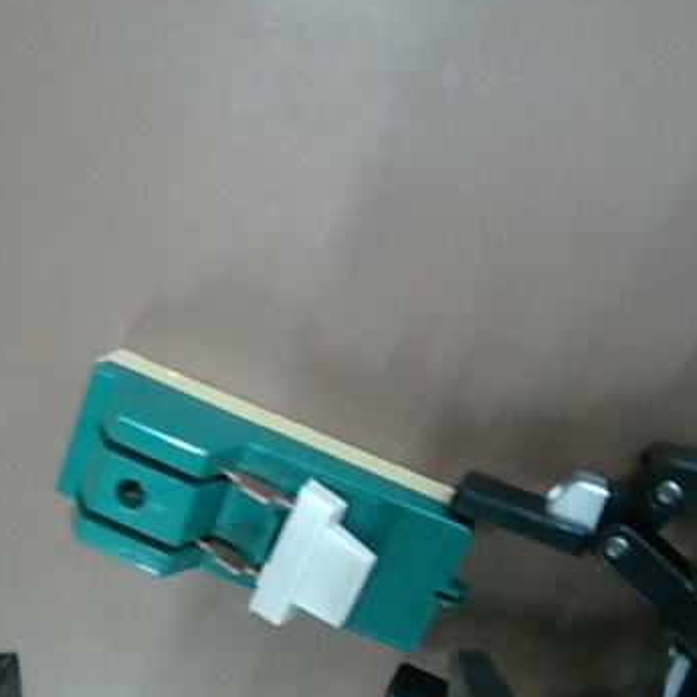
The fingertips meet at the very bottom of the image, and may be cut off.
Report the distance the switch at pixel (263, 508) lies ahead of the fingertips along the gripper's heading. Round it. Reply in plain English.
The approach-axis offset between the TCP and the switch at pixel (263, 508) is 6 cm.
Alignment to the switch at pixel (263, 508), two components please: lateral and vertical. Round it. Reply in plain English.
The in-plane displacement between the gripper axis and the switch at pixel (263, 508) amounts to 1 cm right and 2 cm up.
